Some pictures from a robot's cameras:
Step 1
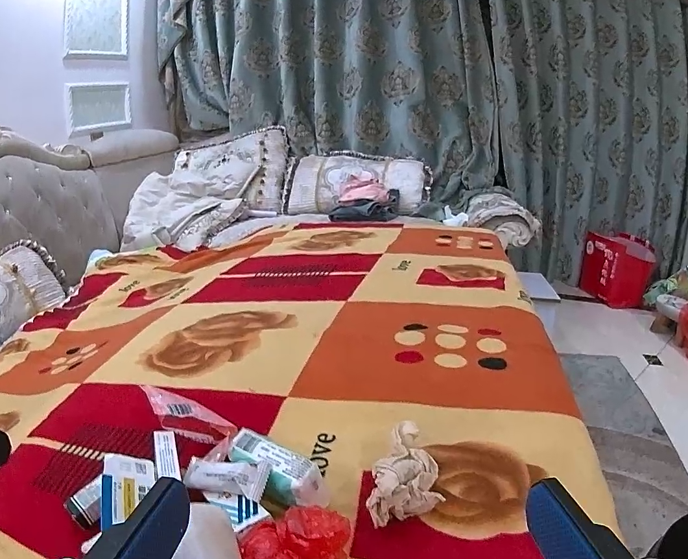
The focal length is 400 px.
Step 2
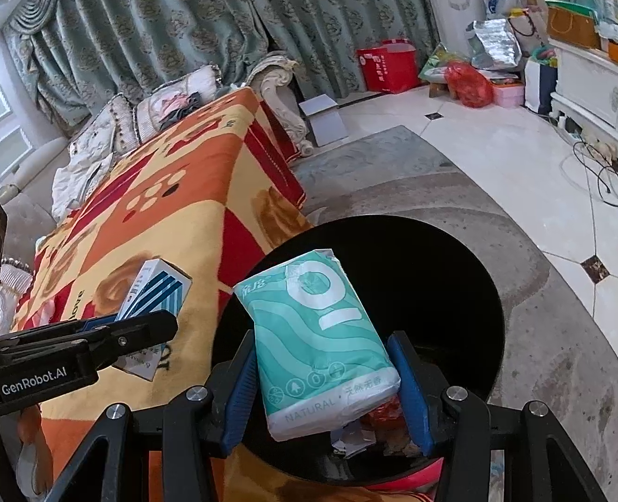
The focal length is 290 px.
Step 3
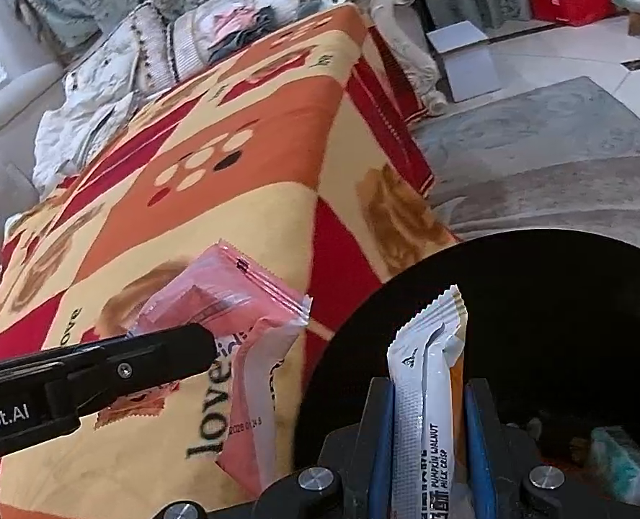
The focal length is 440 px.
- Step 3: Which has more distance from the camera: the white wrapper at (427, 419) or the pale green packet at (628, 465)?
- the pale green packet
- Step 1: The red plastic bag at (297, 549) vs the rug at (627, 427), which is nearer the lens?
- the red plastic bag
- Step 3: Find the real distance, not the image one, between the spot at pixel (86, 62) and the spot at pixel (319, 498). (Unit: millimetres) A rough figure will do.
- around 2508 mm
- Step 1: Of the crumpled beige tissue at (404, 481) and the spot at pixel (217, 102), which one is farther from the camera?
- the spot at pixel (217, 102)
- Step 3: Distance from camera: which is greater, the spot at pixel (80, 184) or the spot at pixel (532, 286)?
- the spot at pixel (80, 184)
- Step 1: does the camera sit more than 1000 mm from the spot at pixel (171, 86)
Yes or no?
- yes
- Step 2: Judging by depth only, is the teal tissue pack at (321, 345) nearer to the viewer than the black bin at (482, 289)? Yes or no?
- yes
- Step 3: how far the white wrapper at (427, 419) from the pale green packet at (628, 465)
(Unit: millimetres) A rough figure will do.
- around 214 mm
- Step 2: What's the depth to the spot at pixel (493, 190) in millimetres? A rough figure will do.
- around 836 mm
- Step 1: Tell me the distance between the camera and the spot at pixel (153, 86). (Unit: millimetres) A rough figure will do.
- around 2083 mm
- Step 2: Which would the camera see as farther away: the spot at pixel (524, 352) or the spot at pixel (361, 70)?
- the spot at pixel (361, 70)
